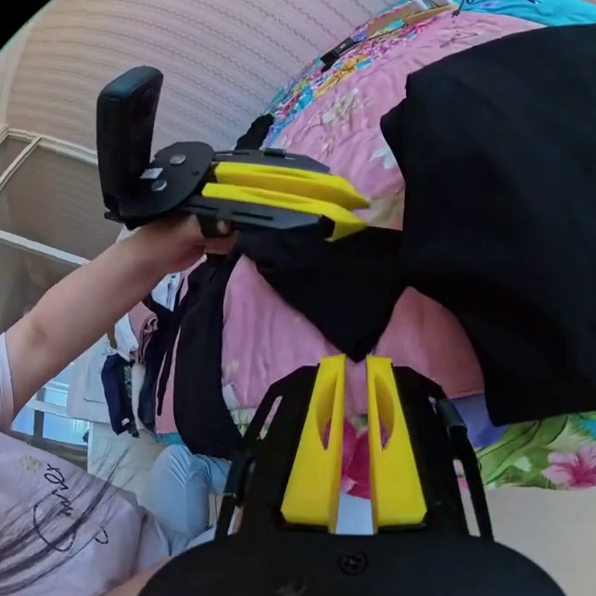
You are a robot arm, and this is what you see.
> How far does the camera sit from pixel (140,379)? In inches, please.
61.6 in.
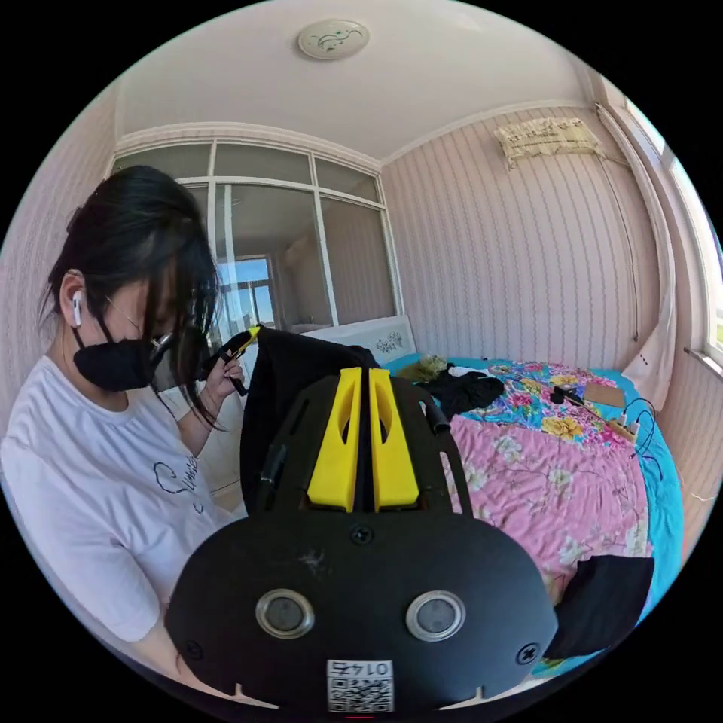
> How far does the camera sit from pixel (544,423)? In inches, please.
47.5 in.
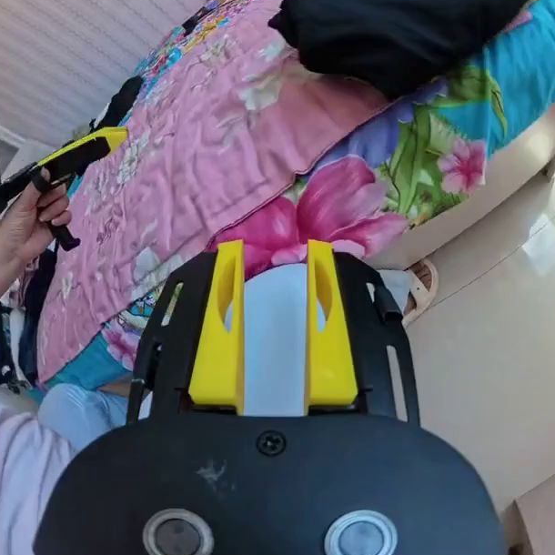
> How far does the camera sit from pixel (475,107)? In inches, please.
10.0 in.
